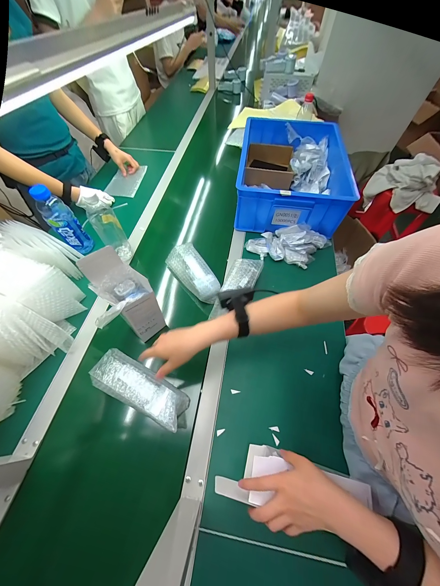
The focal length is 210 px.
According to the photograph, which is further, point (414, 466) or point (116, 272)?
point (116, 272)

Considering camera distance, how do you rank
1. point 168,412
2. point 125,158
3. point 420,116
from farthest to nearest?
point 420,116 > point 125,158 > point 168,412

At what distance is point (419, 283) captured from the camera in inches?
6.91

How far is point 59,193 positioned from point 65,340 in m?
0.506

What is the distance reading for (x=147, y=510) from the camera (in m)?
0.705

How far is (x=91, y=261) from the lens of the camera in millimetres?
389

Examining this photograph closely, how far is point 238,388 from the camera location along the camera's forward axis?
48.6 centimetres

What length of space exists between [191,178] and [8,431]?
1504 millimetres

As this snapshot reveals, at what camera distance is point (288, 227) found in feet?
2.303

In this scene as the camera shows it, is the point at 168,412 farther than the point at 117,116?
No

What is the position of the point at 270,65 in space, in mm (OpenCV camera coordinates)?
(249, -1116, 1041)

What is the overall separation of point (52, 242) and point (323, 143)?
3.105ft

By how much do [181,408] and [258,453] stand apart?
17.8 centimetres

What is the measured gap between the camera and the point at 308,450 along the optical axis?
427mm

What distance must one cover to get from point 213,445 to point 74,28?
1494mm

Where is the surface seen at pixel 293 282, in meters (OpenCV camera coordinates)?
(0.221, -0.033, 0.635)

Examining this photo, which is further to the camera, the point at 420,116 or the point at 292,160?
the point at 420,116

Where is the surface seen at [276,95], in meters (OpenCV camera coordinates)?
(0.278, -0.972, 1.043)

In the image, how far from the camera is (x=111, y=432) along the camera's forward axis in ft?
2.564

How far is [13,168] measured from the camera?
0.626 metres

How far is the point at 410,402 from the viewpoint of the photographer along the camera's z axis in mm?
201

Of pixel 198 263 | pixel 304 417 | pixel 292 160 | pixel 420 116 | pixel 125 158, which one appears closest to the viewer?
pixel 304 417

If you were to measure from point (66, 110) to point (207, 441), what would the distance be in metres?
1.184
